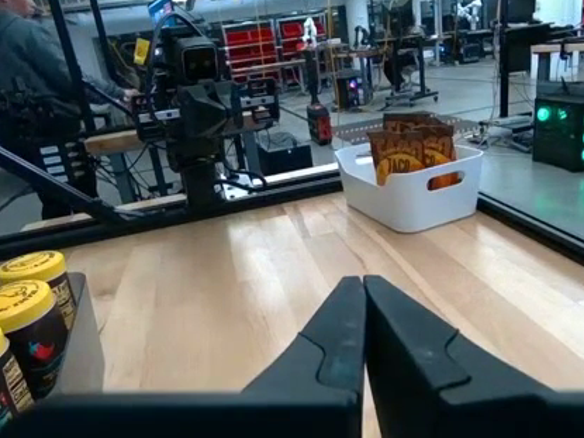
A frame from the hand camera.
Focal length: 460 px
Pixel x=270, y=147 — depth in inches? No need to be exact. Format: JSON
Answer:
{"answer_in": 115}
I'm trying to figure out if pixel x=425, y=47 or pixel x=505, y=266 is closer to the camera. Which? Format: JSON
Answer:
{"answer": "pixel x=505, y=266"}
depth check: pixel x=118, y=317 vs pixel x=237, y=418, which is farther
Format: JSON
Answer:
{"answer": "pixel x=118, y=317"}
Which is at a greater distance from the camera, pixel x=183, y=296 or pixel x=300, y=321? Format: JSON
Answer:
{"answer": "pixel x=183, y=296"}
